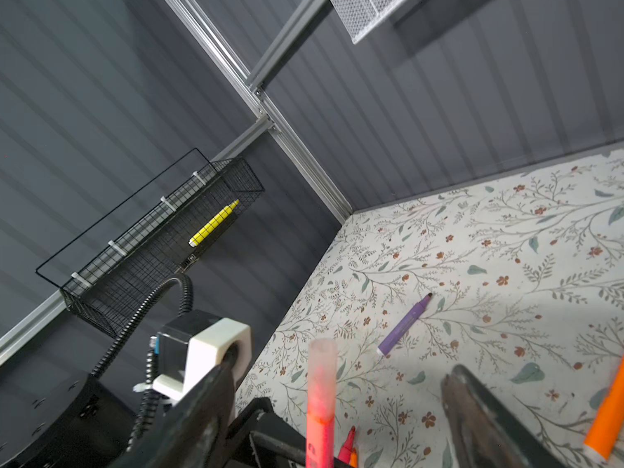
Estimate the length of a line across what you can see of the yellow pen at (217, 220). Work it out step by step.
True size ≈ 12.3 cm
Edges: (190, 245), (239, 200)
Apparent size = √((239 − 190)² + (245 − 200)²) = 67 px
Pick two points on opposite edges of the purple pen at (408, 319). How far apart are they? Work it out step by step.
True size ≈ 12.1 cm
Edges: (380, 353), (431, 293)
Apparent size = √((431 − 380)² + (353 − 293)²) = 79 px
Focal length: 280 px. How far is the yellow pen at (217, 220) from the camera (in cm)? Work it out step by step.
Depth = focal length × true size ÷ apparent size = 280 × 12.3 ÷ 67 = 51.4 cm
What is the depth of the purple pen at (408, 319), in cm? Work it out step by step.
Depth = focal length × true size ÷ apparent size = 280 × 12.1 ÷ 79 = 42.9 cm
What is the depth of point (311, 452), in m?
0.145
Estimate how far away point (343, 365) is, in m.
0.472
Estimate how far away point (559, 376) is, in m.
0.280
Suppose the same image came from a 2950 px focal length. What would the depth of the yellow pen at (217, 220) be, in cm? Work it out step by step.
Depth = focal length × true size ÷ apparent size = 2950 × 12.3 ÷ 67 = 541.6 cm
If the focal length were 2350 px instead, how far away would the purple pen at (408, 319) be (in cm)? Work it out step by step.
Depth = focal length × true size ÷ apparent size = 2350 × 12.1 ÷ 79 = 359.9 cm
